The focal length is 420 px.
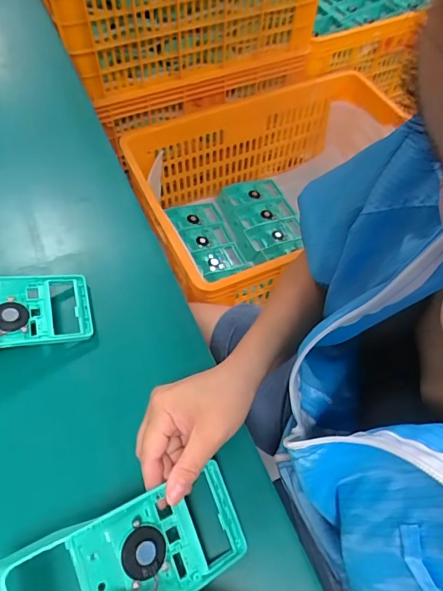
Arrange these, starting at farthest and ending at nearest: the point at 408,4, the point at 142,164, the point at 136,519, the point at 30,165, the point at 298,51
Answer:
the point at 408,4 → the point at 298,51 → the point at 142,164 → the point at 30,165 → the point at 136,519

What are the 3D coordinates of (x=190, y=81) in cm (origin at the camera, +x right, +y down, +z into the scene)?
(-8.3, -56.6, 111.3)

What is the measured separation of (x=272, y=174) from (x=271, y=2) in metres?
0.457

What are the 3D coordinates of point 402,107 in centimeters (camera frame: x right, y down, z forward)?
(69.5, -72.2, 161.7)

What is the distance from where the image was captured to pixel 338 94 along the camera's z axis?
3.804ft

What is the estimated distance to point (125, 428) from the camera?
0.458 m

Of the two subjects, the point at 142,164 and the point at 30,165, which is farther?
the point at 142,164

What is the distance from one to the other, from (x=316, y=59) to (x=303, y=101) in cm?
21.6

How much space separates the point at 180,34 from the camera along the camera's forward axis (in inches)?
39.73

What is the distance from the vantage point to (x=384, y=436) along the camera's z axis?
0.720 feet

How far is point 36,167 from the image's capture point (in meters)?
0.603

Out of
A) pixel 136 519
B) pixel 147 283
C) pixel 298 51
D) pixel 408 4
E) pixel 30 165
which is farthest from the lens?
pixel 408 4

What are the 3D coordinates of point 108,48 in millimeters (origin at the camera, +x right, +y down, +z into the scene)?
(-260, -569, 968)

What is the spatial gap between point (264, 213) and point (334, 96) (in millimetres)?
373

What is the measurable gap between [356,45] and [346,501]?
141.7 centimetres

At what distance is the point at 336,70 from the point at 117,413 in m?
1.326

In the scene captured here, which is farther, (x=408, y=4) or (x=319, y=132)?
(x=408, y=4)

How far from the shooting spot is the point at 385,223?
0.319 m

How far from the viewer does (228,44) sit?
42.98 inches

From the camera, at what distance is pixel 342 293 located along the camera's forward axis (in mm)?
382

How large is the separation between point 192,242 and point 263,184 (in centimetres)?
32.1

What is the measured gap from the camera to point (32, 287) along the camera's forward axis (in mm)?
463

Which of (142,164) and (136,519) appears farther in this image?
(142,164)
